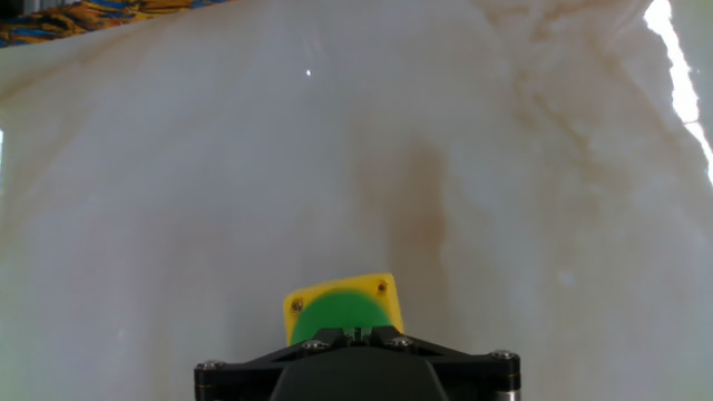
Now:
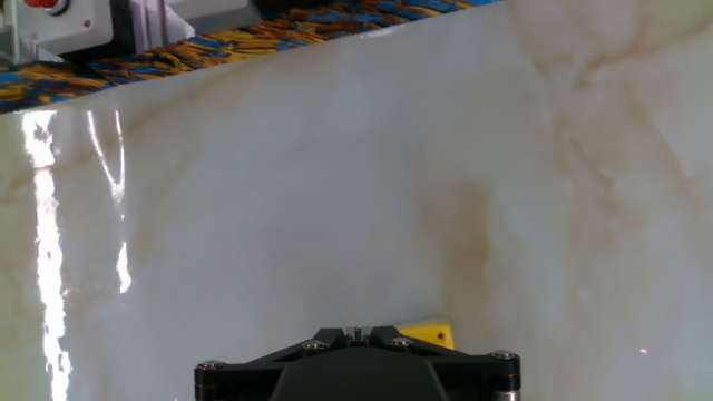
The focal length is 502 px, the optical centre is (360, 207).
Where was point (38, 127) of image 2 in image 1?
out of view
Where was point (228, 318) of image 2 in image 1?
[104, 329]
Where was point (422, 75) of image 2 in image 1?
[359, 30]
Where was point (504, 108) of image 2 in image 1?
[454, 63]
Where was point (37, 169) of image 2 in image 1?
out of view
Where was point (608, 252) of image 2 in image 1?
[590, 223]
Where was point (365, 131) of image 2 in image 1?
[292, 93]
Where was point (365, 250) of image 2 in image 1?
[290, 232]
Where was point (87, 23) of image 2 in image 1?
out of view
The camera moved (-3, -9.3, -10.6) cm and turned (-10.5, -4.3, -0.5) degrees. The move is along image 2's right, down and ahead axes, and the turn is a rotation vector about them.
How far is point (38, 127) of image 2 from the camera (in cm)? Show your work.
Same point in image 1: out of view, so can't triangulate
Estimated depth ≈ 55.7 cm
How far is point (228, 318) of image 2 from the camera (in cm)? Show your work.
Same point in image 1: (104, 329)
Lens distortion: small
Without the rotation = (104, 329) rotated by (10.5, 4.3, 0.5) degrees = (155, 230)
Disparity in y = 230 − 318 = -88 px
Pixels from centre = 230 − 207 = 23 px
Depth = (focal length × move down − pixels from centre × move ahead) ÷ disparity = (502 × (-9.3) − 23 × (-10.6)) ÷ (-88) = (-4668.6 − (-243.8)) ÷ (-88) = -4424.8 ÷ (-88) = 50.3 cm
